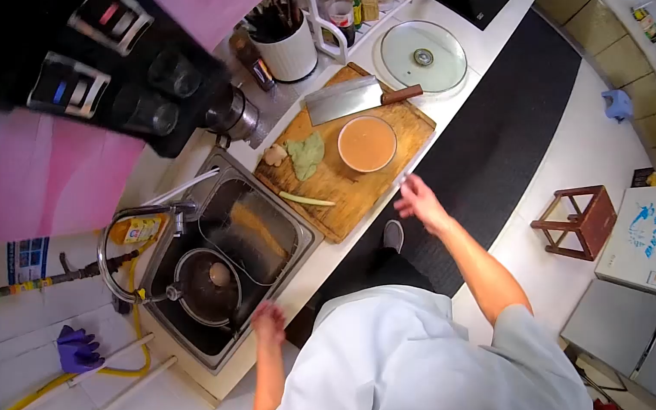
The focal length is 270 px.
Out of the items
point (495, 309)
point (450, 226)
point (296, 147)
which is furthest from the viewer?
point (296, 147)

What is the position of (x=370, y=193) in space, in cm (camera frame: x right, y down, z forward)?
(10.8, -2.9, 67.0)

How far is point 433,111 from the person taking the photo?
68.4 centimetres

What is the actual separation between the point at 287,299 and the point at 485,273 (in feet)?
1.718

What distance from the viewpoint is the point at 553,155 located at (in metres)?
1.253

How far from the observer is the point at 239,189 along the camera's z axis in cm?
86.8

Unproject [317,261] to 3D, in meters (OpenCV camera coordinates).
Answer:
(-0.031, 0.155, 0.714)

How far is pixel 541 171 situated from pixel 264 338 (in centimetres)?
177.6

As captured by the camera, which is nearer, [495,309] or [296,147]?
[495,309]

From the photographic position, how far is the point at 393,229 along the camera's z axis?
1.435m

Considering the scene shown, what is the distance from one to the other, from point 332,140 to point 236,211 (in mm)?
383

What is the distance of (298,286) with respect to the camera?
713mm

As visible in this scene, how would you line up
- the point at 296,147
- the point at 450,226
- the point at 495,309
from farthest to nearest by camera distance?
the point at 296,147 > the point at 450,226 > the point at 495,309

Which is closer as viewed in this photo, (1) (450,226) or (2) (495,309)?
(2) (495,309)

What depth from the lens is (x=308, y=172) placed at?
0.680 meters

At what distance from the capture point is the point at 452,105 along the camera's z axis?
0.687 meters

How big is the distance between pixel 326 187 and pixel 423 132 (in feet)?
0.990

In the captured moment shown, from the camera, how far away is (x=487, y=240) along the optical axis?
138.3 cm

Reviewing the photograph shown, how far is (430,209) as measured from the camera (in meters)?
0.514

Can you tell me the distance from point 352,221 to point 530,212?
4.488ft

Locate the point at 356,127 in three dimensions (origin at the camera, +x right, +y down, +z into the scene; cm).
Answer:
(6.9, -19.2, 63.3)

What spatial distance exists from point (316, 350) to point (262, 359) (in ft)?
0.684
